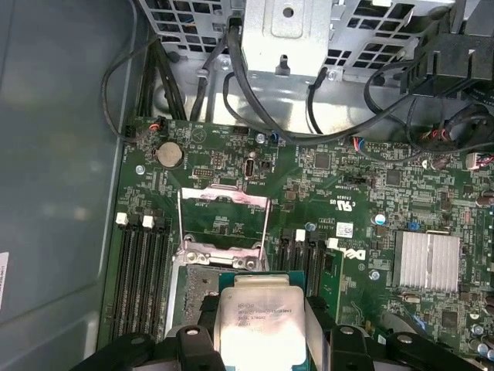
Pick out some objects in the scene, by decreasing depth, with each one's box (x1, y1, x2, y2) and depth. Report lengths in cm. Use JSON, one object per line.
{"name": "black cable", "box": [190, 36, 227, 121], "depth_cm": 26.8}
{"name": "black cable", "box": [152, 41, 187, 120], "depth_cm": 26.1}
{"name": "black cable", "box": [306, 67, 327, 134], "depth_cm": 25.5}
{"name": "black memory slot", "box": [137, 233, 156, 333], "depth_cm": 24.1}
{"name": "black cable", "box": [357, 149, 423, 165], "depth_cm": 24.1}
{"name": "black memory slot", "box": [110, 229, 132, 340], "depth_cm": 24.1}
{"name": "black memory slot", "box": [151, 235, 167, 335], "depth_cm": 23.8}
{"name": "black cable", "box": [364, 61, 412, 127], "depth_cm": 23.7}
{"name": "green motherboard", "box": [98, 121, 494, 356], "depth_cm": 23.2}
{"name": "silver metal heatsink", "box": [393, 231, 460, 291], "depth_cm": 22.9}
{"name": "black cable", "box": [100, 36, 158, 143], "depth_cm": 21.2}
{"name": "black cable", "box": [227, 26, 411, 145], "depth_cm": 18.1}
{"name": "silver metal bracket", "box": [242, 0, 332, 77], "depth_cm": 17.1}

